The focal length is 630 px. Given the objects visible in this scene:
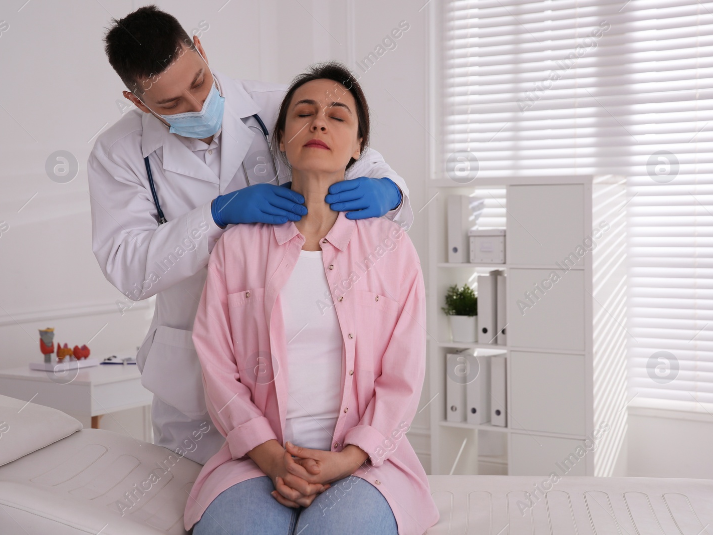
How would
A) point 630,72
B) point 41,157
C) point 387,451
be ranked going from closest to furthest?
point 387,451 < point 41,157 < point 630,72

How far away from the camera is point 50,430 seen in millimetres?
1527

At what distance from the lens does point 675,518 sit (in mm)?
1385

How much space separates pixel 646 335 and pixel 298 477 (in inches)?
92.9

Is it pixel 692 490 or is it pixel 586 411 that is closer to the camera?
pixel 692 490

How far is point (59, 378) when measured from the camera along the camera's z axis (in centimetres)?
228

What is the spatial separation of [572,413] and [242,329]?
5.68ft

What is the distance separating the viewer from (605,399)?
2.75 meters

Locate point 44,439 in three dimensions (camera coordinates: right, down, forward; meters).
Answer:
(-0.73, 0.40, 1.50)

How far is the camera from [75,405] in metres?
2.28

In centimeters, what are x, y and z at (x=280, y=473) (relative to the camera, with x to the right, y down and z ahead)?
(-15, 41, 128)

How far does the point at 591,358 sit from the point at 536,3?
5.94 feet

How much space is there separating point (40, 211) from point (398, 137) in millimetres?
1804

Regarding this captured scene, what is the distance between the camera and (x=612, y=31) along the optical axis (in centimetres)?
305

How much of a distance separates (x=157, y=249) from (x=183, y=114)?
1.09 ft

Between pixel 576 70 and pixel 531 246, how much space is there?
1043mm

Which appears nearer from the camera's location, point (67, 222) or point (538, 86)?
point (67, 222)

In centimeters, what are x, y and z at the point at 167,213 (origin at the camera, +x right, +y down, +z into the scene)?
(-50, -14, 167)

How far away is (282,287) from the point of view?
4.67 ft

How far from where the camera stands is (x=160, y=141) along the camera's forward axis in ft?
5.31

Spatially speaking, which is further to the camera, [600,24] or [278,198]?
[600,24]

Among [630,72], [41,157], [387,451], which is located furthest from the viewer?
[630,72]

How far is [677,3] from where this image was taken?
293 centimetres
